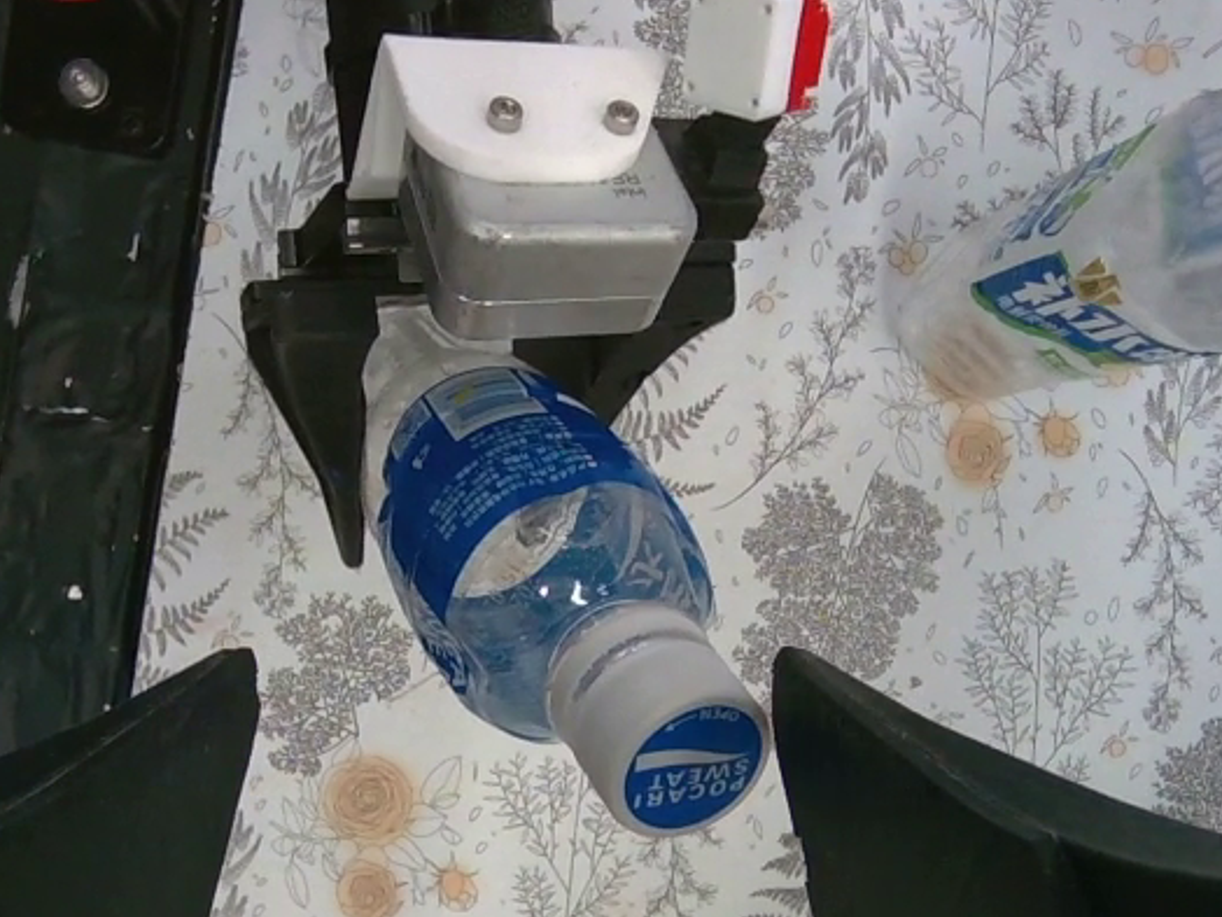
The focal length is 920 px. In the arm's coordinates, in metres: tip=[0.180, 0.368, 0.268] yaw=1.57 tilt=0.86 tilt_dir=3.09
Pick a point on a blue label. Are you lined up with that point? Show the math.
Blue label: at (693, 766)
Where the gripper would land if it went straight down: (507, 656)
Offset right in the picture ≈ 0.028 m
Offset up in the picture ≈ -0.014 m
Picture right, in the arm's axes = (cos(yaw), sin(yaw)) = (cos(1.57), sin(1.57)) = (0.001, 1.000)
Picture up, in the arm's axes = (-sin(yaw), cos(yaw)) = (-1.000, 0.001)
Move = offset right × picture right + offset up × picture up = 0.028 × (0.001, 1.000) + (-0.014) × (-1.000, 0.001) = (0.014, 0.028) m
New position = tip + move = (0.180, 0.368) + (0.014, 0.028) = (0.194, 0.396) m
Length of the move = √(0.014² + 0.028²) = 0.031 m
Lined up (within 0.02 m)? 0.031 ≥ 0.02, so no
